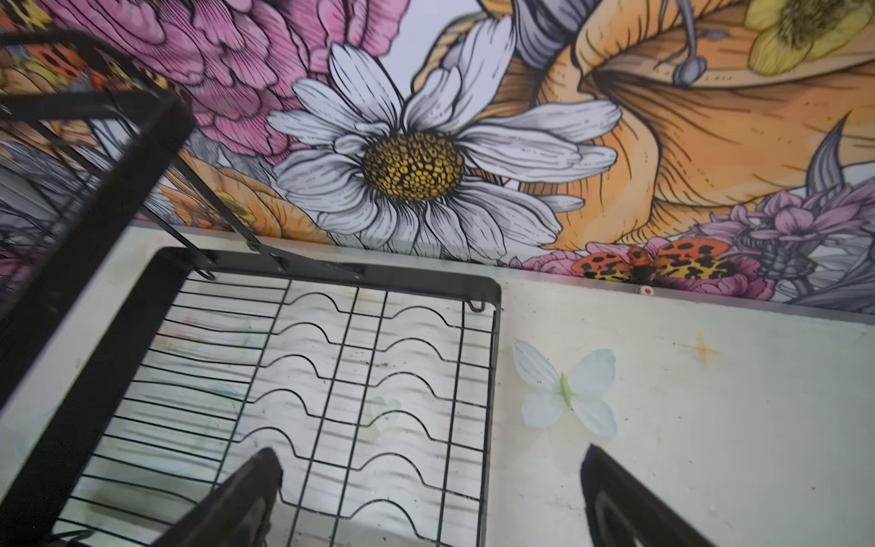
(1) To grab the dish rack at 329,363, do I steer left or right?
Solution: Left.
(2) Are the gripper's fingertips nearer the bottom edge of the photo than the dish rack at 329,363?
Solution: Yes.
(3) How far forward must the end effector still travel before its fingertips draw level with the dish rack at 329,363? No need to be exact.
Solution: 0.20 m.
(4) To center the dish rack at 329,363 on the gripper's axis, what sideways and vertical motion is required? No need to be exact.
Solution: Left: 0.10 m / down: 0.13 m.
